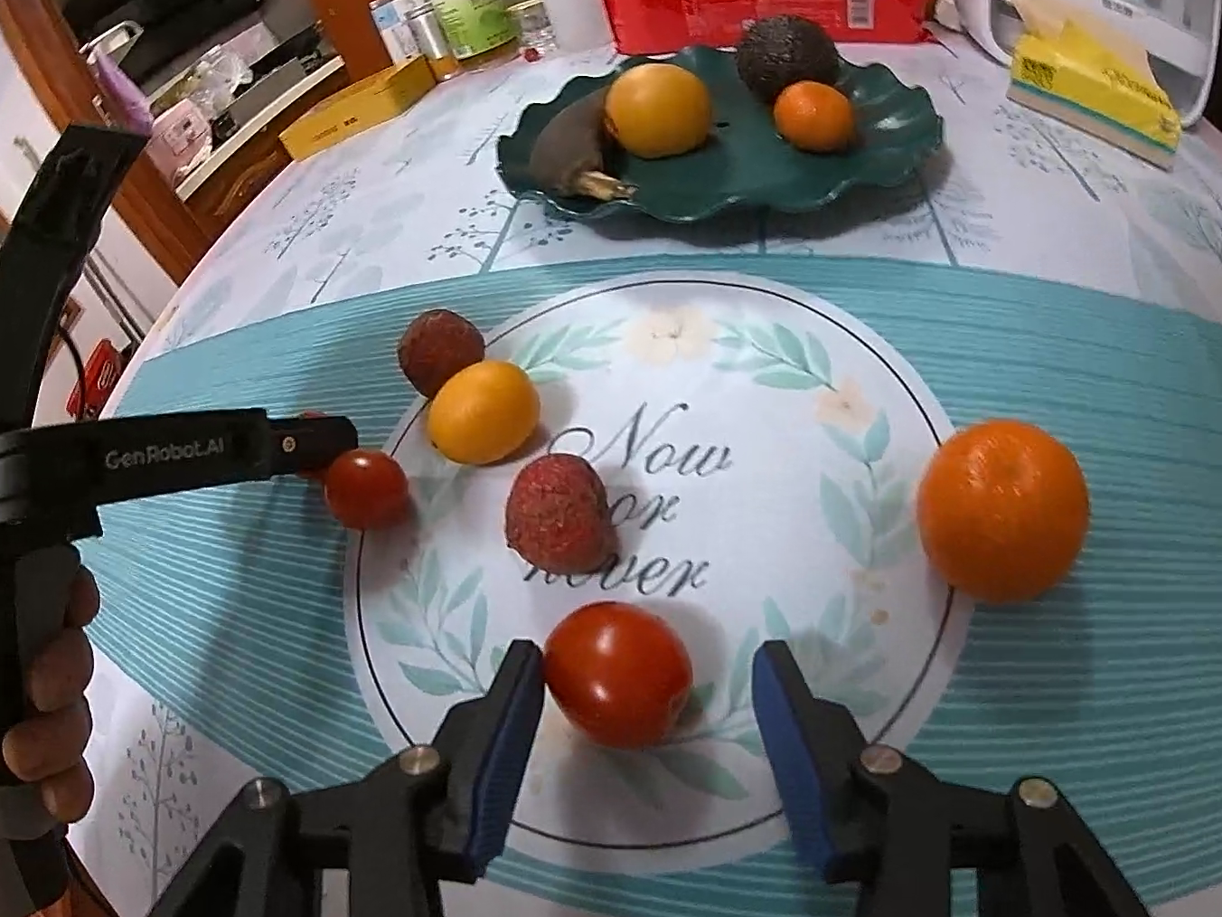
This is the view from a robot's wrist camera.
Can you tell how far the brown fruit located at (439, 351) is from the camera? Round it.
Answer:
Approx. 7 inches
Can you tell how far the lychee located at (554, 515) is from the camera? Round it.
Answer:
Approx. 5 inches
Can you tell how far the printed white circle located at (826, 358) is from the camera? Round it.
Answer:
Approx. 7 inches
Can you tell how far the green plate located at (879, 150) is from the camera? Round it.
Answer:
Approx. 8 inches
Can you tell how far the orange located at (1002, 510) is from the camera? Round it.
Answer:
Approx. 4 inches
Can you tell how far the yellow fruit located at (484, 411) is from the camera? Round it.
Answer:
Approx. 6 inches
